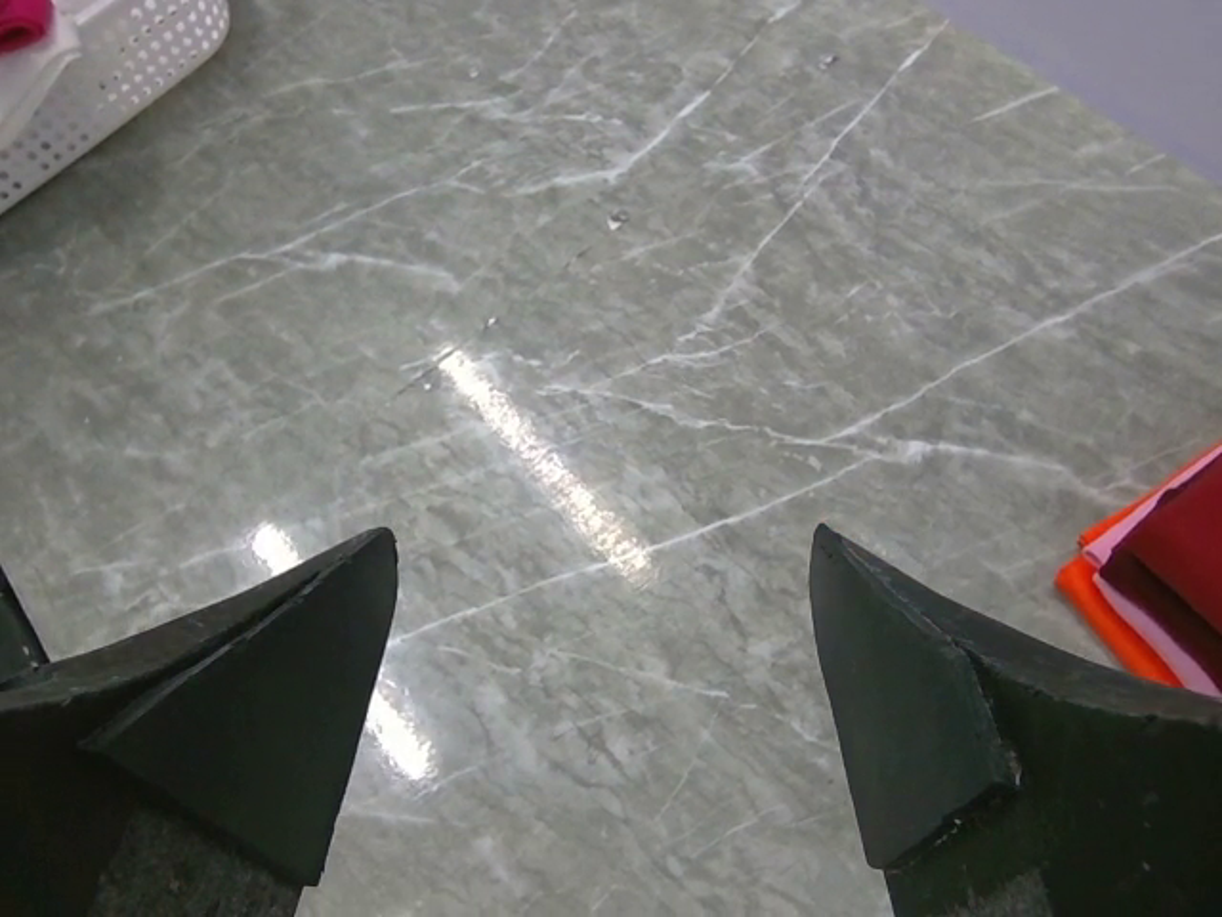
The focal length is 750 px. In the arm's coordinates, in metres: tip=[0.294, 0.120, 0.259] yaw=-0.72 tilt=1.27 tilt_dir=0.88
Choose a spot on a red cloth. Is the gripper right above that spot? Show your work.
Red cloth: pixel (1169, 558)
Where the gripper would land: (657, 683)
Error right in the picture: about 0.212 m
Error up in the picture: about 0.039 m
Picture right, in the arm's axes = (cos(yaw), sin(yaw)) = (cos(-0.72), sin(-0.72)) = (0.752, -0.659)
Picture up, in the arm's axes = (-sin(yaw), cos(yaw)) = (0.659, 0.752)
Move = error right * picture right + error up * picture up = 0.212 * (0.752, -0.659) + 0.039 * (0.659, 0.752) = (0.185, -0.110) m
Target = tip + move = (0.294, 0.120) + (0.185, -0.110) = (0.479, 0.010) m
Length of the move = sqrt(0.185^2 + (-0.110)^2) = 0.215 m
Lined up (within 0.02 m)? 0.215 >= 0.02, so no
